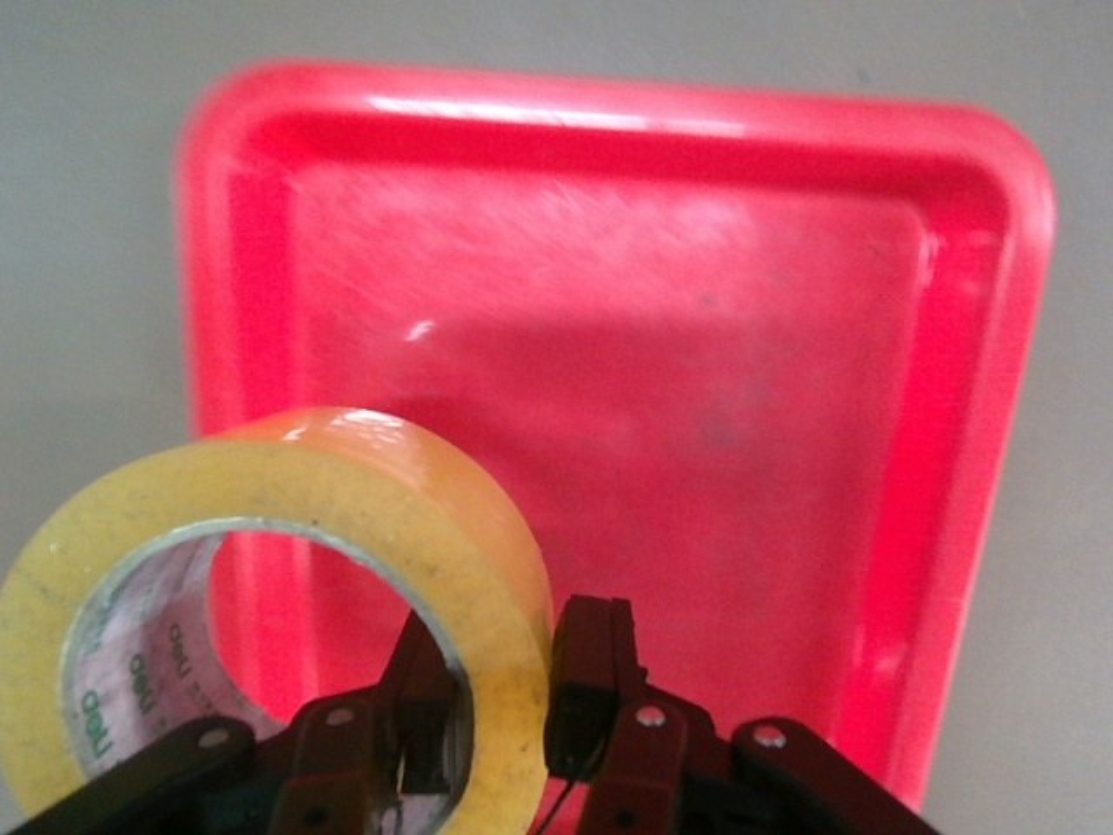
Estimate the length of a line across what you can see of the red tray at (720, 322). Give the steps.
Real size ≈ 26.8 cm
Edge pixels: (187, 281), (997, 469)
Size in pixels = √((997 - 187)² + (469 - 281)²) = 832 px
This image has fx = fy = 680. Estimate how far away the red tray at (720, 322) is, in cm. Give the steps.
Distance from the camera = focal length × real size / size in pixels = 680 × 26.8 / 832 = 21.9 cm
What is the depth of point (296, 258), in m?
0.23
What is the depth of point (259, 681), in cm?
24.9
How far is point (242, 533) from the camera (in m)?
0.23
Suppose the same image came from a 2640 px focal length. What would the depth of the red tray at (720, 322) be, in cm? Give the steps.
Distance from the camera = focal length × real size / size in pixels = 2640 × 26.8 / 832 = 85.0 cm
